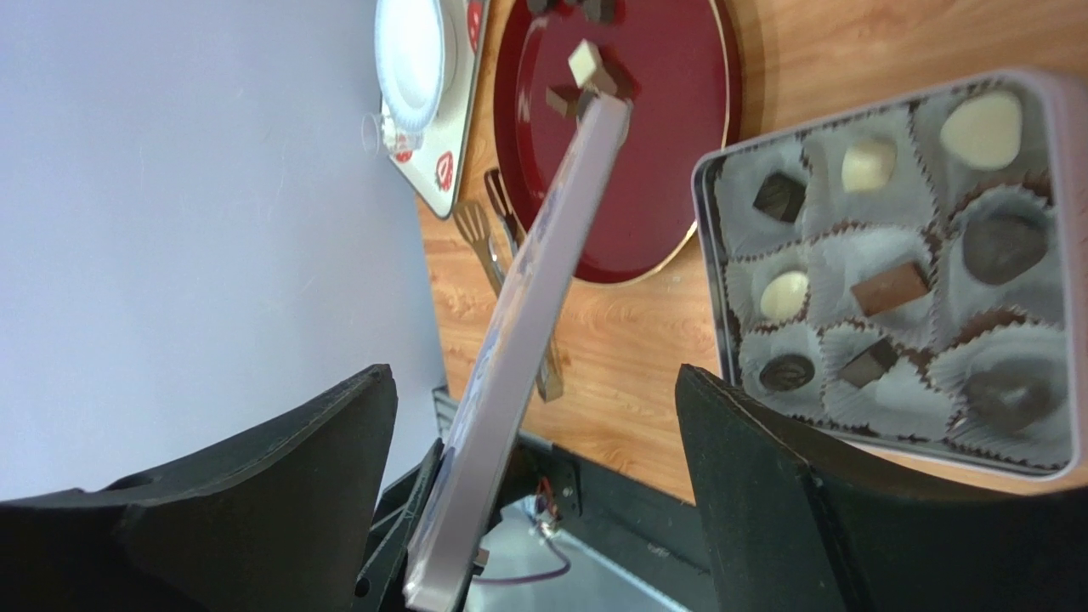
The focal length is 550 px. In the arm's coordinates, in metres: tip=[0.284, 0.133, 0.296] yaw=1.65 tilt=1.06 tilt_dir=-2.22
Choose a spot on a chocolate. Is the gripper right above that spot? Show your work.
Chocolate: pixel (1003, 236)
Spot straight below the gripper: (912, 259)
Error right in the image ~ 0.036 m
Error up in the image ~ 0.016 m
Image right, in the arm's axes = (cos(yaw), sin(yaw)) = (cos(1.65), sin(1.65)) = (-0.079, 0.997)
Image up, in the arm's axes = (-sin(yaw), cos(yaw)) = (-0.997, -0.079)
Move = error right * image right + error up * image up = 0.036 * (-0.079, 0.997) + 0.016 * (-0.997, -0.079) = (-0.019, 0.035) m
New position = tip + move = (0.284, 0.133) + (-0.019, 0.035) = (0.265, 0.168) m
Distance to move = sqrt((-0.019)**2 + 0.035**2) = 0.040 m
Lined up (within 0.02 m)? 0.040 >= 0.02, so no
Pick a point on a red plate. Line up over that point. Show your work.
Red plate: pixel (670, 41)
Spot straight below the gripper: (912, 259)
Error right in the image ~ -0.193 m
Error up in the image ~ 0.140 m
Image right, in the arm's axes = (cos(yaw), sin(yaw)) = (cos(1.65), sin(1.65)) = (-0.079, 0.997)
Image up, in the arm's axes = (-sin(yaw), cos(yaw)) = (-0.997, -0.079)
Move = error right * image right + error up * image up = -0.193 * (-0.079, 0.997) + 0.140 * (-0.997, -0.079) = (-0.124, -0.203) m
New position = tip + move = (0.284, 0.133) + (-0.124, -0.203) = (0.160, -0.070) m
Distance to move = sqrt((-0.124)**2 + (-0.203)**2) = 0.238 m
Lined up before moving (within 0.02 m)? 0.238 >= 0.02, so no
